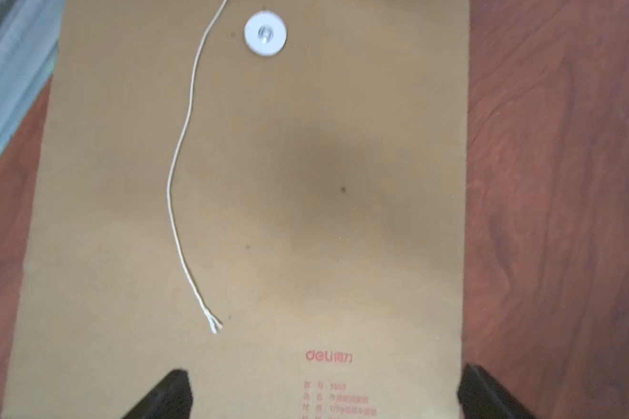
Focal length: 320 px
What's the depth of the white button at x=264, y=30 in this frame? 19.3 centimeters
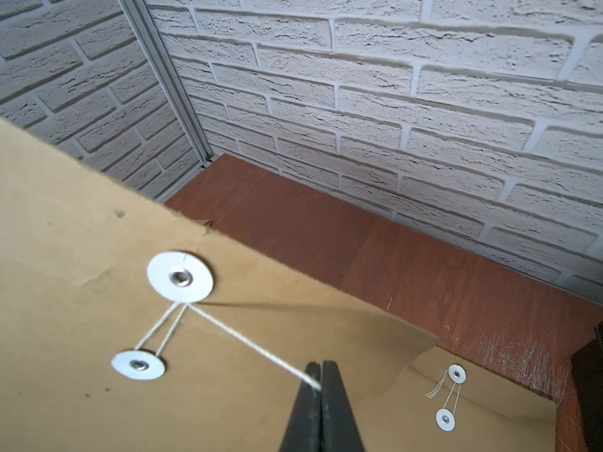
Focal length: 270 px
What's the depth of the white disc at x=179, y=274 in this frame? 9.4 centimeters
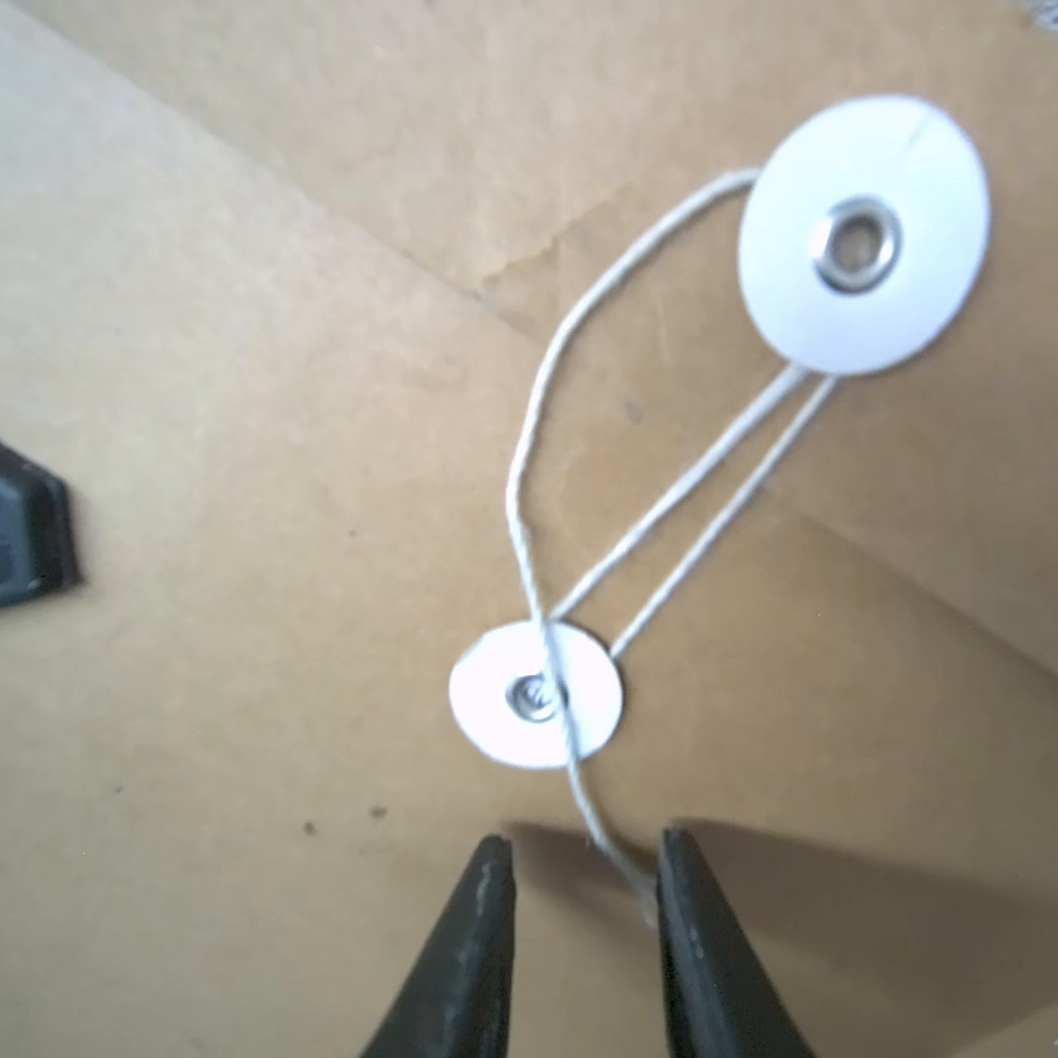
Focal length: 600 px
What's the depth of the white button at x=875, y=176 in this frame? 6.3 centimeters
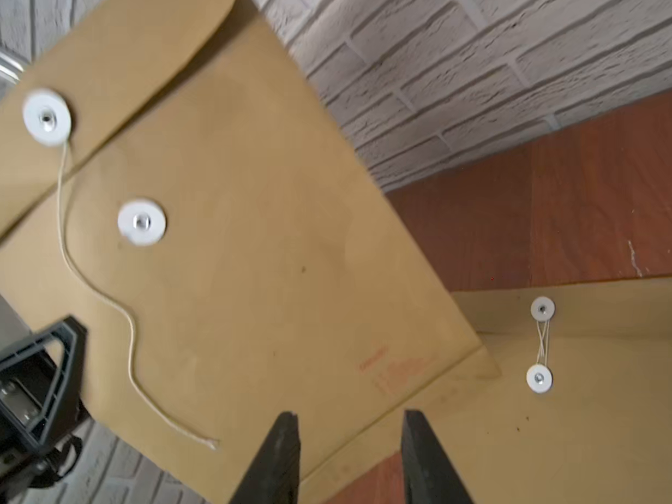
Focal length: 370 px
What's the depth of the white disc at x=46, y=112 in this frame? 17.4 centimeters
